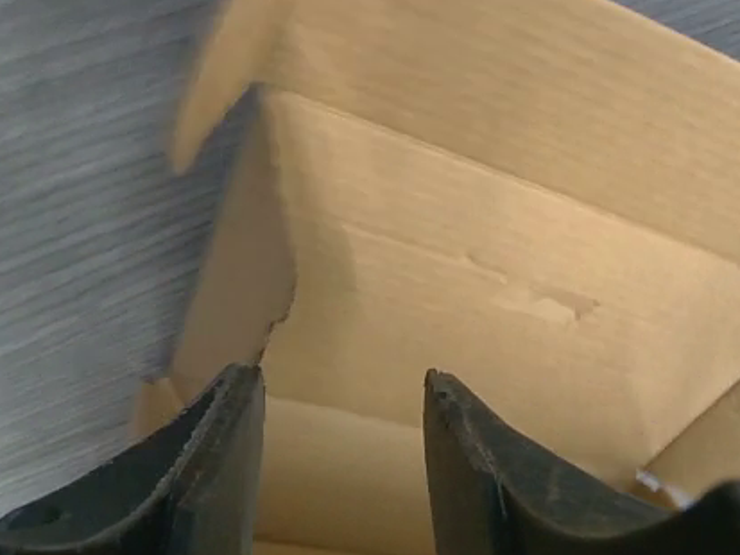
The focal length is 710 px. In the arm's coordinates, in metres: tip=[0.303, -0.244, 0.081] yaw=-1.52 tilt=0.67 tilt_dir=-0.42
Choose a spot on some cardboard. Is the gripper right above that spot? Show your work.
Cardboard: at (506, 185)
Where the gripper would land: (285, 315)
Offset right in the picture ≈ 0.049 m
Offset up in the picture ≈ 0.037 m
Picture right, in the arm's axes = (cos(yaw), sin(yaw)) = (cos(-1.52), sin(-1.52)) = (0.051, -0.999)
Picture up, in the arm's axes = (-sin(yaw), cos(yaw)) = (0.999, 0.051)
Move = offset right × picture right + offset up × picture up = 0.049 × (0.051, -0.999) + 0.037 × (0.999, 0.051) = (0.039, -0.047) m
Target = tip + move = (0.303, -0.244) + (0.039, -0.047) = (0.342, -0.291) m
Distance to move = √(0.039² + (-0.047)²) = 0.061 m
Lined up (within 0.02 m)? 0.061 ≥ 0.02, so no
